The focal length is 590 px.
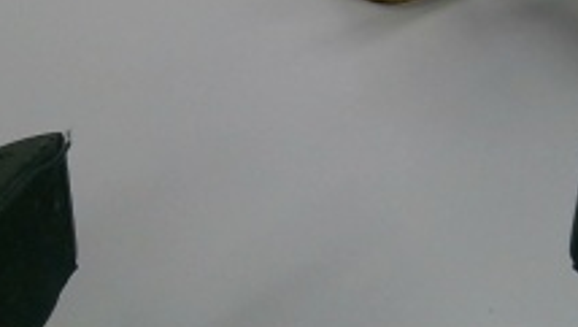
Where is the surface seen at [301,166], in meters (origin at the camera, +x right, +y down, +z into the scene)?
(0.005, 0.001, 0.243)

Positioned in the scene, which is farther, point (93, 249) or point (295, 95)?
point (295, 95)

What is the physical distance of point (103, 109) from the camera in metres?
0.254

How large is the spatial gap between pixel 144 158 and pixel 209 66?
67mm

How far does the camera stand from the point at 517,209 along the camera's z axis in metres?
0.240

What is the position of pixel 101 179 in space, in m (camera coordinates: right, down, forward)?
(-0.074, 0.006, 0.227)

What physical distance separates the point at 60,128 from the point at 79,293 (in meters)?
0.081

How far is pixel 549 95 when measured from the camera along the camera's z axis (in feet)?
0.964

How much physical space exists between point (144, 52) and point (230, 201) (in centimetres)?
10.2

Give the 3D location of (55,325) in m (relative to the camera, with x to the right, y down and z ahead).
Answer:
(-0.074, 0.051, 0.185)

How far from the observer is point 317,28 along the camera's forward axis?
312 mm

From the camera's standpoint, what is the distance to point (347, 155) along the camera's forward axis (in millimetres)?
251

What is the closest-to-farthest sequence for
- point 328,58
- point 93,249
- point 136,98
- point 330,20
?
1. point 93,249
2. point 136,98
3. point 328,58
4. point 330,20

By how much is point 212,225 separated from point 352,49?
132 mm

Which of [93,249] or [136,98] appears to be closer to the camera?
[93,249]

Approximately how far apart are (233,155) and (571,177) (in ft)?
0.474

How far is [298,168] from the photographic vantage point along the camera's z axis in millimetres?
242

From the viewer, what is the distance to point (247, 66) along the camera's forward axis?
0.934ft

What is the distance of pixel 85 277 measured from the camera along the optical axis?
19.8cm

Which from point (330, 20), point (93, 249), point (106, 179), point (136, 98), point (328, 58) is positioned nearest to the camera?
point (93, 249)

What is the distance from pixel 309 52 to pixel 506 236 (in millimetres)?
130

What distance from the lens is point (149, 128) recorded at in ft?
0.817

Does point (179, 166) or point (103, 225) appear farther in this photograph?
point (179, 166)
